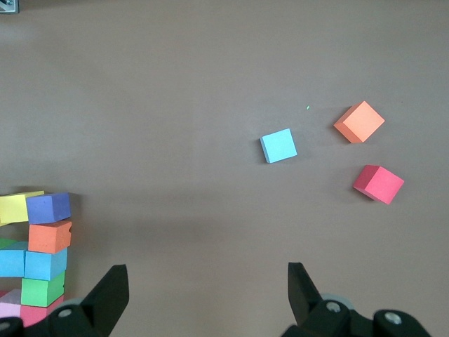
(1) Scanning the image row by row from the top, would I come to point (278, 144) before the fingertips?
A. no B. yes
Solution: B
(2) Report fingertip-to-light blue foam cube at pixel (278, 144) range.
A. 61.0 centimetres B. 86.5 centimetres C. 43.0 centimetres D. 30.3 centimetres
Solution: C
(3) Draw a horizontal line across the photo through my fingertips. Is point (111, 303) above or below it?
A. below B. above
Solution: A
